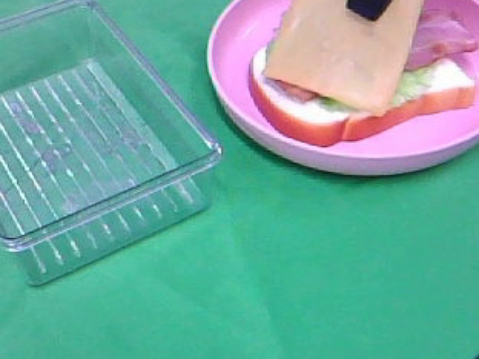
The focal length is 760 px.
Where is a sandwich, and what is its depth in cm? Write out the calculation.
Location: (338, 75)
Edges: (269, 43), (476, 88)
Size in pixels = √((476 - 269)² + (88 - 43)²) = 212 px
Physical size ≈ 14.0 cm
Distance = focal length × physical size / size in pixels = 760 × 14.0 / 212 = 50.2 cm
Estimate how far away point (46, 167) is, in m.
0.493
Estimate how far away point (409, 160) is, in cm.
46.1
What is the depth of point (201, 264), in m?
0.442
